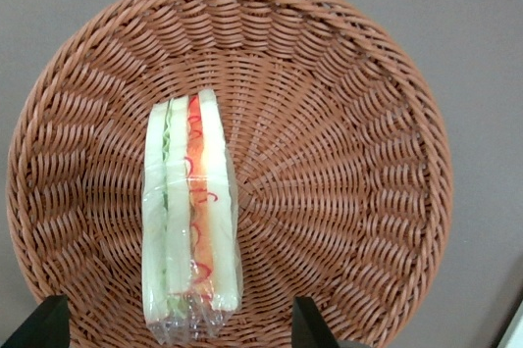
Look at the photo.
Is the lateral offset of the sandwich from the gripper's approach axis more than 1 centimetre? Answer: yes
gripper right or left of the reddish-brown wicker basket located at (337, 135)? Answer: left
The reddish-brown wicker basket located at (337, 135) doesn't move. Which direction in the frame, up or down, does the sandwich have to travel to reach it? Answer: up
